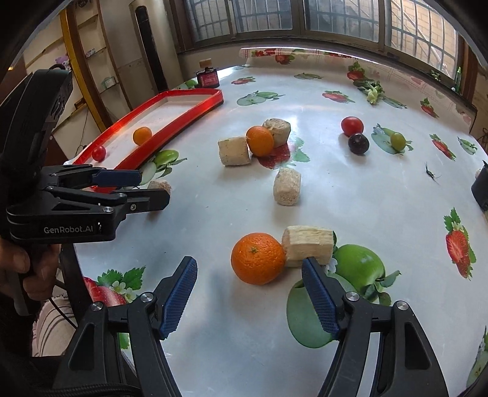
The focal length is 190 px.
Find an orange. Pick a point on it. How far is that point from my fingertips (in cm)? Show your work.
Where the fingertips would meet: pixel (250, 262), depth ≈ 12.9 cm
Orange: pixel (256, 256), depth ≈ 11.2 cm
Forward = object depth − fingertip depth = 11.2 − 12.9 = -1.7 cm
Right of the fingertips ≈ 0.4 cm
Down from the fingertips ≈ -0.8 cm
Total distance = √(forward² + right² + down²) = √((-1.7)² + 0.4² + (-0.8)²) = 1.9 cm
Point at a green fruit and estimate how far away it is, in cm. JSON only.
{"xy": [358, 264], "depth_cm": 12.7}
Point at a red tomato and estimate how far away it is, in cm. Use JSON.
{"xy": [351, 126], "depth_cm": 20.9}
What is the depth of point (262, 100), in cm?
32.8
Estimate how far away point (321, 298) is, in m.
0.081
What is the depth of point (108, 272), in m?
0.142
